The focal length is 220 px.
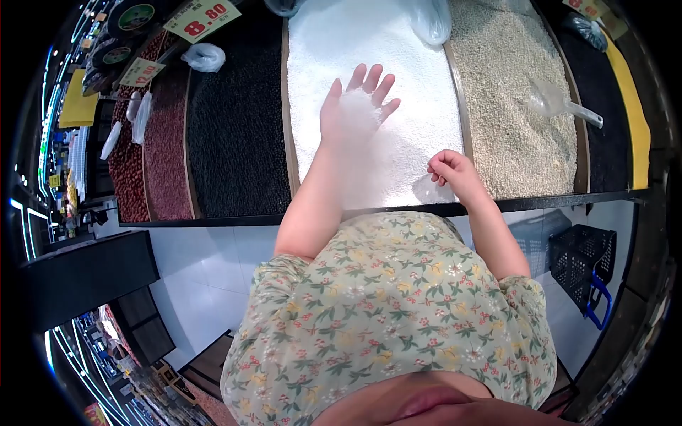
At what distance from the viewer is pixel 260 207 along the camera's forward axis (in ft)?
1.857

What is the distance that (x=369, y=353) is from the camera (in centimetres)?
16.3

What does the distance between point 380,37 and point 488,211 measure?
16.62 inches

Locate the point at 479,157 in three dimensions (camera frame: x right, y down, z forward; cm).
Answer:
(30.9, -11.8, 44.2)

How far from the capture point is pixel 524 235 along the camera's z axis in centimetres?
118.6

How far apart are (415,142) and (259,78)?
0.415 m

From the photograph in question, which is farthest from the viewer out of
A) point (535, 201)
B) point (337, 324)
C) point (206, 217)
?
point (206, 217)

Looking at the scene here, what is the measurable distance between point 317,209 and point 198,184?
536mm

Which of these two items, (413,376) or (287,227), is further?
(287,227)

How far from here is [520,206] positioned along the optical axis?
0.417 metres

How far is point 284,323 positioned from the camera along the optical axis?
0.617 ft

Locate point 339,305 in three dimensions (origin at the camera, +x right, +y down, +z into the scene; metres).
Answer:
(-0.009, 0.100, 0.207)

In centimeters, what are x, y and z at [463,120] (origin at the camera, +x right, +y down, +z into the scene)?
(24.2, -18.4, 39.3)

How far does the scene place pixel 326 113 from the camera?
1.038 ft

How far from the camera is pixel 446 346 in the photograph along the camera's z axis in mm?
157

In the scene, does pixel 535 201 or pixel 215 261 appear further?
pixel 215 261

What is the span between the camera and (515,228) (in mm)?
1195

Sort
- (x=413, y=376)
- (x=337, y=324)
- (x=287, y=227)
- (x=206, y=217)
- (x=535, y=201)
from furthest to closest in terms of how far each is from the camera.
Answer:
(x=206, y=217) > (x=535, y=201) > (x=287, y=227) > (x=337, y=324) > (x=413, y=376)

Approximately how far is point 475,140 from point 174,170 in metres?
0.955

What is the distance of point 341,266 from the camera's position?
0.252m

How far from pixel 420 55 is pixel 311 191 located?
365 mm

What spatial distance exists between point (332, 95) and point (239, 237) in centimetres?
176.2
